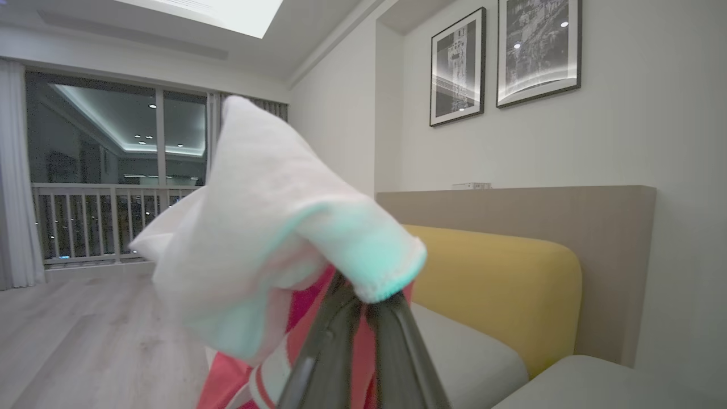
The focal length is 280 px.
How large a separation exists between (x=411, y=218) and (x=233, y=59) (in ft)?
9.632

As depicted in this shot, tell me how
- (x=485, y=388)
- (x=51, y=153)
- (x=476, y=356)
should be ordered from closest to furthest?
1. (x=485, y=388)
2. (x=476, y=356)
3. (x=51, y=153)

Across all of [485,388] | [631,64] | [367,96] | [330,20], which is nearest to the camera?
[485,388]

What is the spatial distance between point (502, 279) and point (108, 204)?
4.097m

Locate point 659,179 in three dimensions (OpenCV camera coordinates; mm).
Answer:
(1070, -95, 984)

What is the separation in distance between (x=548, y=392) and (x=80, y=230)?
4331 mm

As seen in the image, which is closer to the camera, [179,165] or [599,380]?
[599,380]

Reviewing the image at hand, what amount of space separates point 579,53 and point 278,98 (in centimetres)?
328.4

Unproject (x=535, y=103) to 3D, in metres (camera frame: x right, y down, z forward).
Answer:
(0.837, -0.494, 1.360)

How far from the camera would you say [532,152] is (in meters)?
1.373

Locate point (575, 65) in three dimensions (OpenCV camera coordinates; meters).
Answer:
(0.918, -0.604, 1.193)

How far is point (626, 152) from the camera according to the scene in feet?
3.490

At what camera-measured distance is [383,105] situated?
209.1 cm

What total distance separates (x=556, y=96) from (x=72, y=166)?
4551 mm

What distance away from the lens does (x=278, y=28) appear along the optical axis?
264.0cm

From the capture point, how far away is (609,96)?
1.103m

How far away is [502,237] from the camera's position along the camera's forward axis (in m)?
1.122

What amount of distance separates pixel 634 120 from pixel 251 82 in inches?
143.68

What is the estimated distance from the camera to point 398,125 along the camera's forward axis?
7.080ft

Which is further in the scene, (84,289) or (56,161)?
(56,161)

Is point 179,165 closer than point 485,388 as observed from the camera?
No

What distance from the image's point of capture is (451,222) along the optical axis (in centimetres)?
150.6

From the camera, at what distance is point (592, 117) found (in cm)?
115.8
